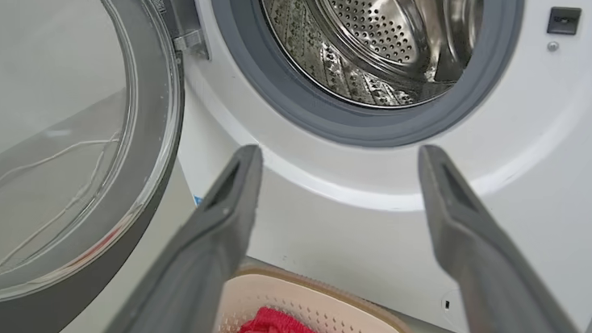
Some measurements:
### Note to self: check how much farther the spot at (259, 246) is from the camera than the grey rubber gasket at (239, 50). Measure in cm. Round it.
20 cm

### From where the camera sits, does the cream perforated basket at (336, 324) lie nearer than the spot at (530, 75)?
no

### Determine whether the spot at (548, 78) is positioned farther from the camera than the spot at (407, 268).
no

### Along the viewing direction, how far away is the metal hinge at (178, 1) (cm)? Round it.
48 cm

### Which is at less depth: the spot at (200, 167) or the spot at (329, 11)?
the spot at (200, 167)

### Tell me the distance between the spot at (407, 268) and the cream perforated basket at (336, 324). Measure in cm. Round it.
12 cm

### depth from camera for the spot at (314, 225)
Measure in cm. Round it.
60 cm

